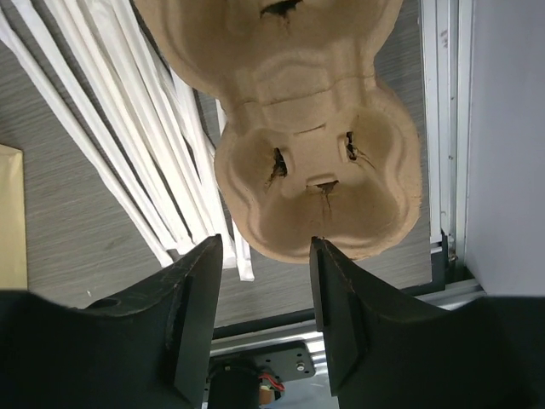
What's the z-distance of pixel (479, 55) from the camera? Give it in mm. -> Approx. 254 mm
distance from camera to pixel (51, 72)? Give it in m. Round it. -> Approx. 0.23 m
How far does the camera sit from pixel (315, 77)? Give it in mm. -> Approx. 143 mm
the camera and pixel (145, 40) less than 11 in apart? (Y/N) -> Y
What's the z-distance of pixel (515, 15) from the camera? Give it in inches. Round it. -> Approx. 8 in
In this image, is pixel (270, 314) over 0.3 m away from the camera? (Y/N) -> Y
